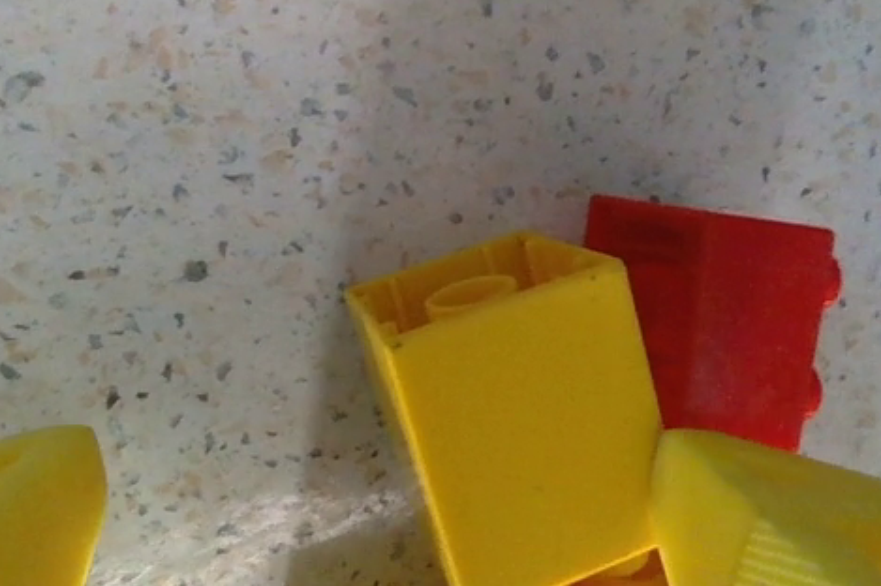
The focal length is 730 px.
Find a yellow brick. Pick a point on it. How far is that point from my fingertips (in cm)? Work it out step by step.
Where the fingertips would meet: pixel (374, 466), depth ≈ 9.3 cm
Yellow brick: pixel (525, 444), depth ≈ 8.8 cm
Ahead = object depth - fingertip depth = 8.8 - 9.3 = -0.5 cm
Right of the fingertips ≈ 1.8 cm
Down from the fingertips ≈ -0.5 cm
Distance = √(ahead² + right² + down²) = √((-0.5)² + 1.8² + (-0.5)²) = 1.9 cm
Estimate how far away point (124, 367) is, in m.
0.110
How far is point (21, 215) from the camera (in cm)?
10.6
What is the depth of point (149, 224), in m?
0.109
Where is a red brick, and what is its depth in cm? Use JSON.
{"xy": [722, 323], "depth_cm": 9.3}
